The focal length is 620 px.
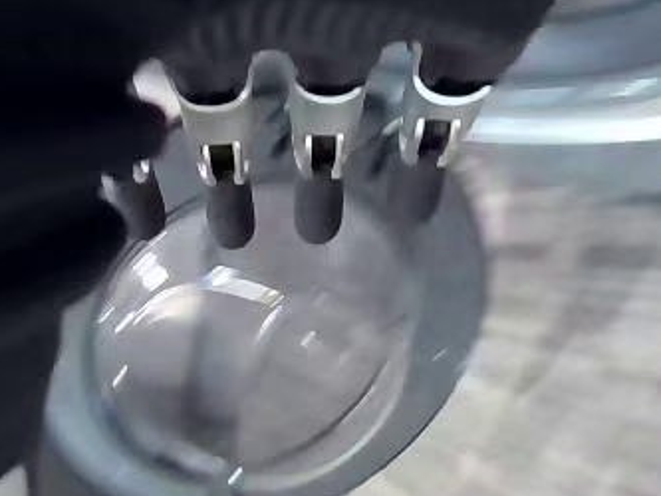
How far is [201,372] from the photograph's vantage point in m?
0.240

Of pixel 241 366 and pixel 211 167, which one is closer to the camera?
pixel 211 167

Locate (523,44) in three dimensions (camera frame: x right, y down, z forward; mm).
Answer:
(26, -28, 96)

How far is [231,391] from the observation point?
242 millimetres

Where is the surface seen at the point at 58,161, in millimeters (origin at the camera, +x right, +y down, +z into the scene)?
(-28, -9, 62)

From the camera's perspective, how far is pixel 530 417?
94.4 centimetres

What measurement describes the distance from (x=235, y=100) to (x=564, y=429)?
870mm

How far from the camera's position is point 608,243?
0.891 metres

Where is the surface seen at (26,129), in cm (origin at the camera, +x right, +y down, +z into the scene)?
(-2.9, -1.1, 5.8)

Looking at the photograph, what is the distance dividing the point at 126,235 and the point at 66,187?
1.4 centimetres

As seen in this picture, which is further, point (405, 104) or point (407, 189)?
point (407, 189)

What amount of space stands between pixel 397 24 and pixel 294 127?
0.234 feet

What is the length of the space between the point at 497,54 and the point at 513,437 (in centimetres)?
95.6

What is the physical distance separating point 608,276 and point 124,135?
2.941 feet

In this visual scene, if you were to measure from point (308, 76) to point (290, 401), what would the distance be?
0.485 ft

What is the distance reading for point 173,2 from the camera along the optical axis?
6.4 cm

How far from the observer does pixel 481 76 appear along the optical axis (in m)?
0.126

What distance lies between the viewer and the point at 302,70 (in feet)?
0.432

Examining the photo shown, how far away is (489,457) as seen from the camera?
1001 millimetres

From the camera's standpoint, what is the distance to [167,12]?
64mm
